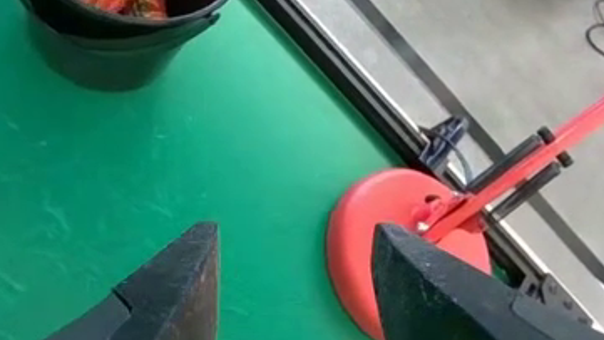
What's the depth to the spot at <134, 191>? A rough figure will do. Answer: 38 centimetres.
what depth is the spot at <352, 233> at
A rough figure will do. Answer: 43 centimetres or so.
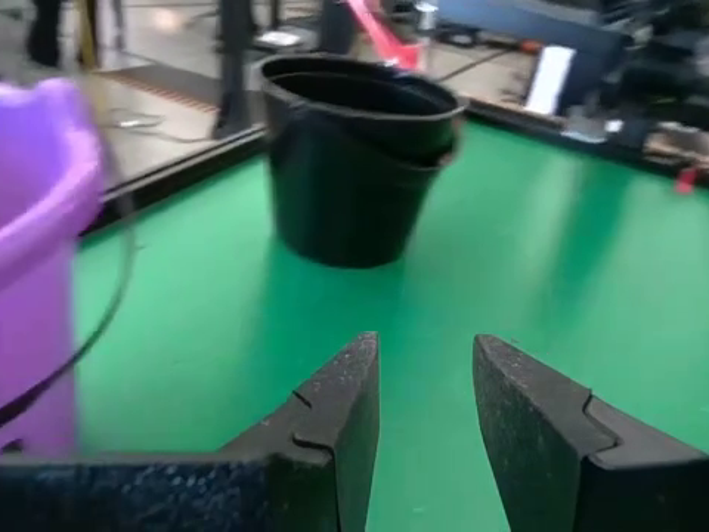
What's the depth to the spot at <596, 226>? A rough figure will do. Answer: 45 centimetres.
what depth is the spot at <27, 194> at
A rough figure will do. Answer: 18 centimetres or so.
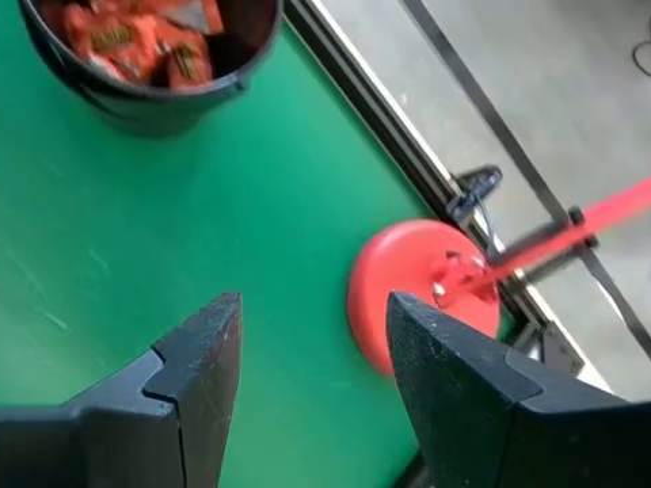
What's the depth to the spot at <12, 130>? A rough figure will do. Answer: 29 centimetres.
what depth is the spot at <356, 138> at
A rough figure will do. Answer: 42 centimetres or so.
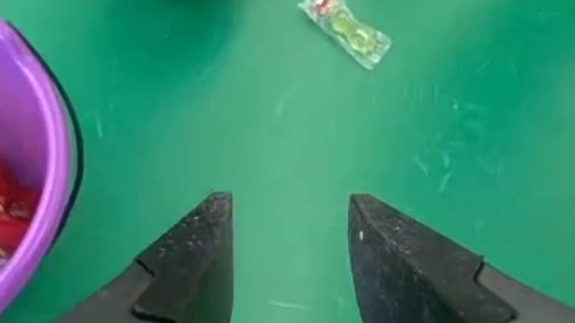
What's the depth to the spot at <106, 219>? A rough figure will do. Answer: 35 centimetres.
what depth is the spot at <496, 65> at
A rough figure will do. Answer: 48 centimetres or so.
